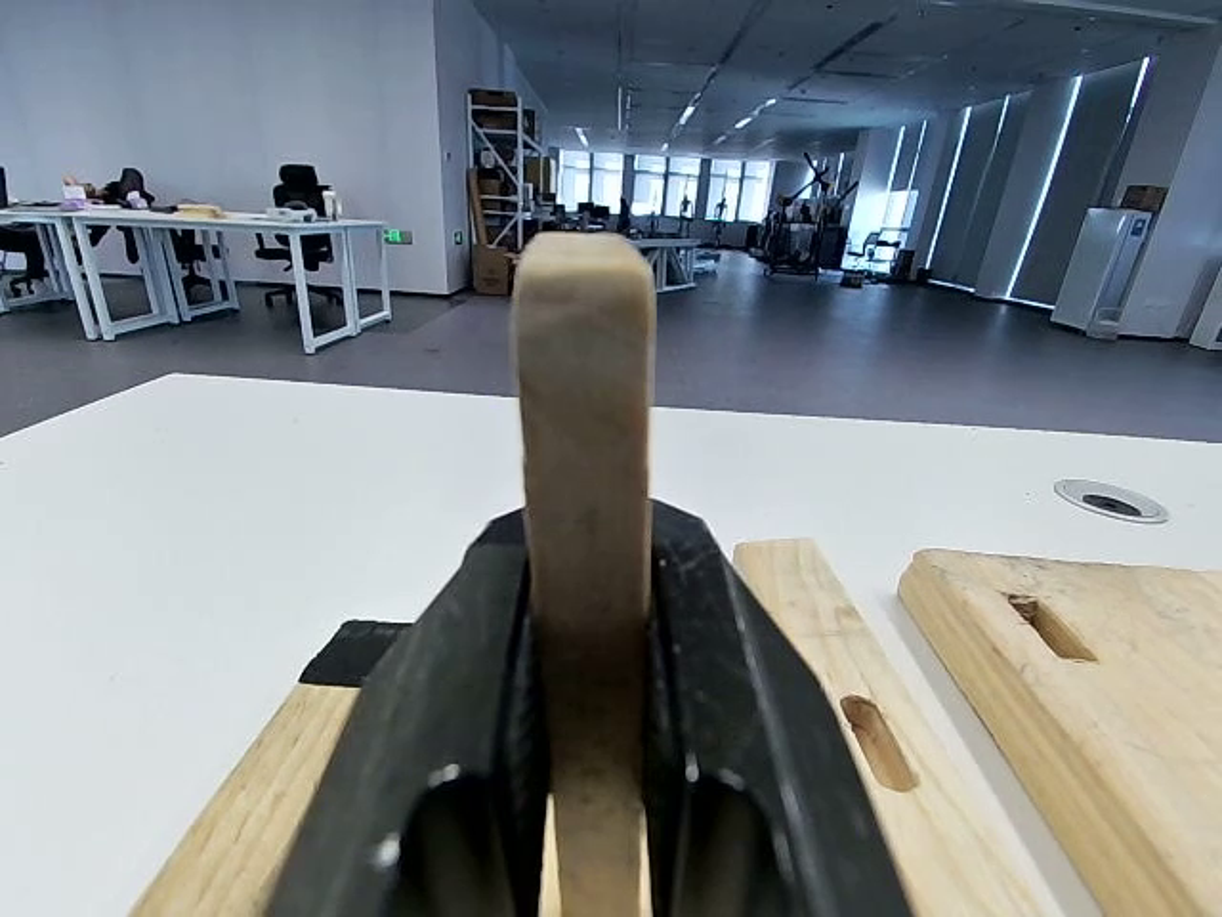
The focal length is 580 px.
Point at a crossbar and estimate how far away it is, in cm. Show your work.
Location: (585, 478)
Edges: (531, 574), (650, 574)
Apparent size = 650 - 531 = 119 px
Physical size ≈ 1.3 cm
Depth = focal length · physical size / apparent size = 580 · 1.3 / 119 = 6.3 cm
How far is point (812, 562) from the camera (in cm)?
20.9
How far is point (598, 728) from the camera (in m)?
0.069
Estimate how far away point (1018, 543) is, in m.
0.284
